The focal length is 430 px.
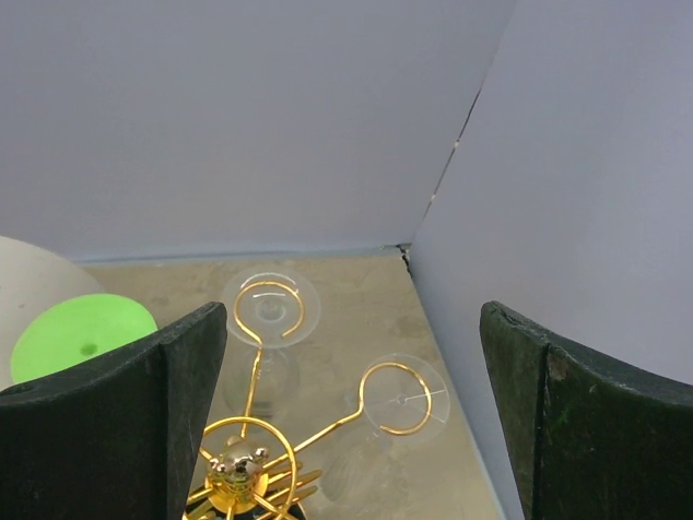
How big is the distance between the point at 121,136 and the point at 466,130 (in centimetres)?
46.7

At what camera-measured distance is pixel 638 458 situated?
6.5 centimetres

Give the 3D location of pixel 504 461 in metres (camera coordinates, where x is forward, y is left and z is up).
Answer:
(0.550, -0.207, -0.264)

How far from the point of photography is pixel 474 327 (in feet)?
2.047

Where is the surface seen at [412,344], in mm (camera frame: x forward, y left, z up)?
(660, -102, -131)

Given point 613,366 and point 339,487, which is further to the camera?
point 339,487

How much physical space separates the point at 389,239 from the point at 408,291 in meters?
0.115

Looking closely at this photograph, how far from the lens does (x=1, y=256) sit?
13.88 inches

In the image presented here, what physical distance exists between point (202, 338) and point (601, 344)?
41.5cm

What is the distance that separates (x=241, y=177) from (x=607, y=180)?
1.496ft

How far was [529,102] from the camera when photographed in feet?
1.649

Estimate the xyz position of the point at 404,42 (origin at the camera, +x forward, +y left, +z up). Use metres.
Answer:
(0.525, -0.072, 0.267)

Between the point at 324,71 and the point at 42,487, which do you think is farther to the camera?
the point at 324,71

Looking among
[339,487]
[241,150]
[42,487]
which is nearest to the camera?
[42,487]

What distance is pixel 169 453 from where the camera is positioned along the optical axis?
0.105 m

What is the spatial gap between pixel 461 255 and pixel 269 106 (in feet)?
1.144

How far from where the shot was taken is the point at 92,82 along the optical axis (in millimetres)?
476

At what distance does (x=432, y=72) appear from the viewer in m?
0.564

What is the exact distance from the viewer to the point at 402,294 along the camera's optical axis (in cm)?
72.2

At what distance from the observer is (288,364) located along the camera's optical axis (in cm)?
60.1

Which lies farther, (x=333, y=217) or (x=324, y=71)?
(x=333, y=217)

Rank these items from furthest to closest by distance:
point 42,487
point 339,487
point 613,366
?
point 339,487, point 613,366, point 42,487

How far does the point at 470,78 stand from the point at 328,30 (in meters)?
0.210
